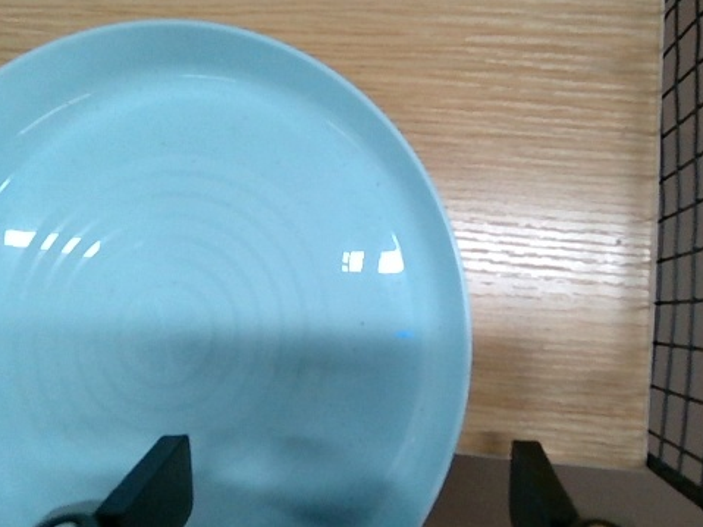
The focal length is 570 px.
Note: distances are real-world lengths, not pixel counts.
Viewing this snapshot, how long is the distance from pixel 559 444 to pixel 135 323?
0.438 ft

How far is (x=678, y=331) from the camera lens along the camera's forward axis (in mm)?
301

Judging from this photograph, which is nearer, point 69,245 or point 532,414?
point 532,414

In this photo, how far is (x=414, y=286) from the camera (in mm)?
170

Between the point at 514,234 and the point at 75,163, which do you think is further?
the point at 75,163

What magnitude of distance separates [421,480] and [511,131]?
0.10 meters

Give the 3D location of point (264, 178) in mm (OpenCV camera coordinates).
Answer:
(-27, -27, 181)

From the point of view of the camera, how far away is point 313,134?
7.00 inches

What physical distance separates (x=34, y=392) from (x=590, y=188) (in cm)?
18.3

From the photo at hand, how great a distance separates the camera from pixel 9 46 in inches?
8.02

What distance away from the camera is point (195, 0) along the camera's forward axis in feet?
0.63

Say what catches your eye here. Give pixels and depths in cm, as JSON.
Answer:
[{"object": "plate", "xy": [185, 322], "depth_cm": 18.0}]

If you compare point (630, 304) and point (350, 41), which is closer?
point (630, 304)

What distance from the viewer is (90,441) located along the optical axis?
181 mm

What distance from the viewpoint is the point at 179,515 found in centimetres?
14.8

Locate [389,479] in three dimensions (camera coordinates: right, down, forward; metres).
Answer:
(0.011, 0.060, 0.160)

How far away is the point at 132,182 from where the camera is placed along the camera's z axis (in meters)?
0.19

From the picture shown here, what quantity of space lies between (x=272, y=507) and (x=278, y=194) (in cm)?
9.3
